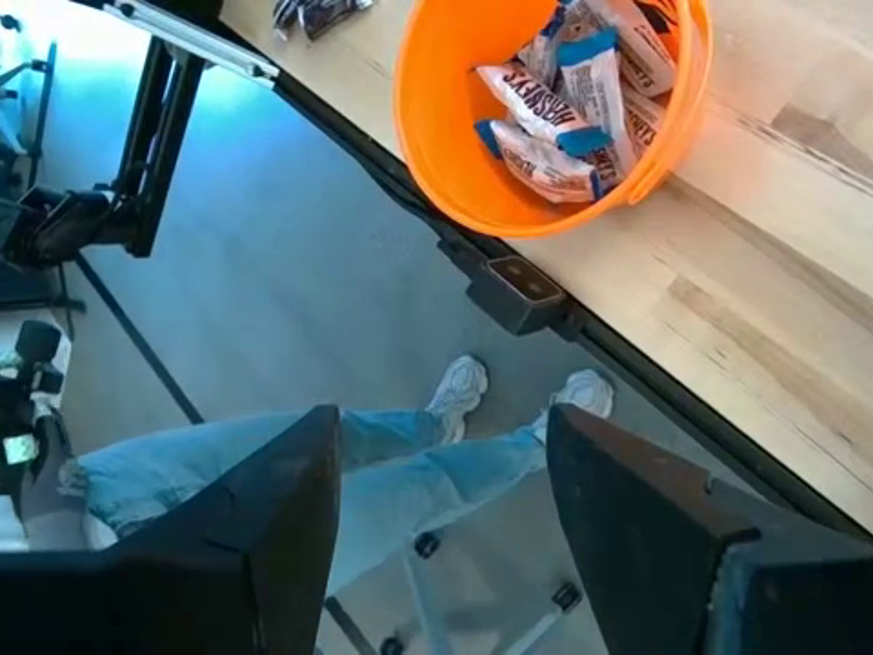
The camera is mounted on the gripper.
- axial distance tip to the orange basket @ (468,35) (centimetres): 27
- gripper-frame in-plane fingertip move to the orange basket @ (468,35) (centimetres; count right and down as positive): 3, -9
